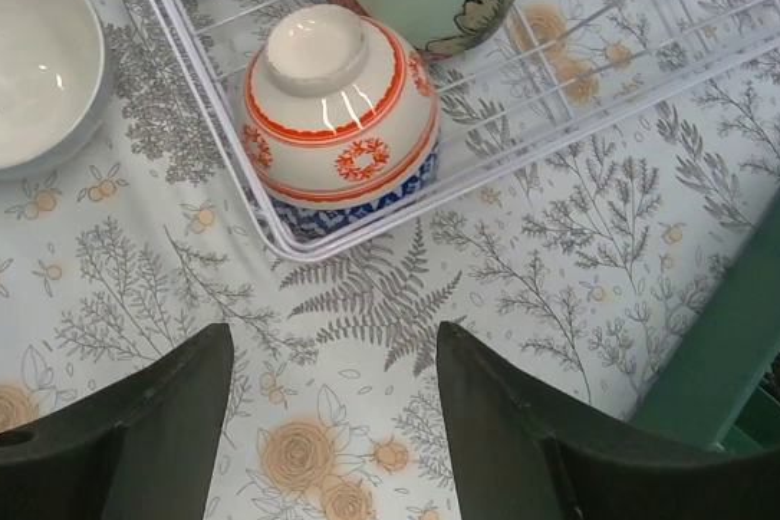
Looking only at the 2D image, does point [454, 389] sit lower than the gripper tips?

yes

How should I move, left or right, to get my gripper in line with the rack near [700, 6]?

right

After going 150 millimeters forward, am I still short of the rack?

yes

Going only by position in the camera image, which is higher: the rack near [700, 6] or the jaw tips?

the rack near [700, 6]

